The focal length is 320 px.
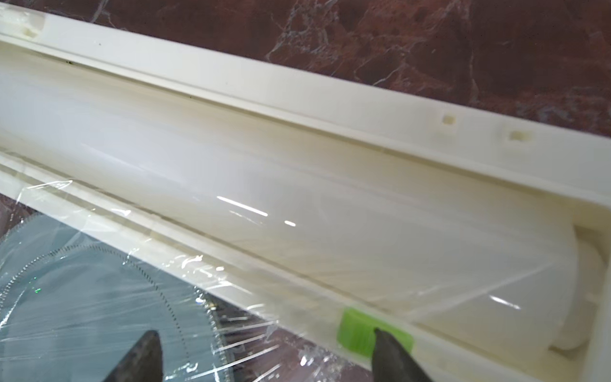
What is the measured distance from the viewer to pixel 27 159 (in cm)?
15.5

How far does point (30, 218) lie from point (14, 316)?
0.06 metres

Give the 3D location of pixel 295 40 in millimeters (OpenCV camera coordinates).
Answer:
(-8, -93, 208)

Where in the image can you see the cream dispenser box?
[212,104]

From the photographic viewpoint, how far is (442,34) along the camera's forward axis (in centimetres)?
19.6

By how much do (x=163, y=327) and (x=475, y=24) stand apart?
252 millimetres

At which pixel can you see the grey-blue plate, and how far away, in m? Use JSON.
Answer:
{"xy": [52, 348], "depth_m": 0.207}

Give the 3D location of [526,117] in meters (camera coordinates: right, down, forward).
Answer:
(0.117, -0.038, 0.189)

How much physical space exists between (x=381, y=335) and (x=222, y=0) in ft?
0.71

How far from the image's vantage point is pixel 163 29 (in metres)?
0.22

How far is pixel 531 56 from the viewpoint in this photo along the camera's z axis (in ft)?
0.62

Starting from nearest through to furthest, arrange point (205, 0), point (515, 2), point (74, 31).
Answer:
point (74, 31) < point (515, 2) < point (205, 0)

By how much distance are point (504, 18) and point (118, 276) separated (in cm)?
27.4

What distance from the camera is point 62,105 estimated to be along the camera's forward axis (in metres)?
0.15

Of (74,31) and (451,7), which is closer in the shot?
(74,31)

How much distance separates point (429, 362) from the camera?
131mm

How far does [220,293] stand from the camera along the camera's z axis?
0.465 feet

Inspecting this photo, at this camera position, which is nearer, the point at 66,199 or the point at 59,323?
the point at 66,199

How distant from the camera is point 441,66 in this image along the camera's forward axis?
0.20 meters
